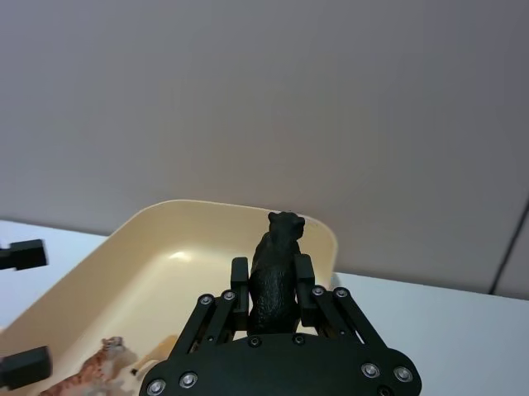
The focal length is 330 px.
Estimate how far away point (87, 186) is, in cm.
45.0
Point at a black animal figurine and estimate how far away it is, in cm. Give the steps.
Pixel: (274, 313)
Endpoints: (251, 272), (295, 274)
Apparent size = sqrt((295 - 251)^2 + (274 - 272)^2) = 44 px
Actual size ≈ 2.1 cm
Distance from the camera = focal length * actual size / apparent size = 330 * 2.1 / 44 = 15.8 cm
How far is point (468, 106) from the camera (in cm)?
25.5
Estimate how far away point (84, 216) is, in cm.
49.2
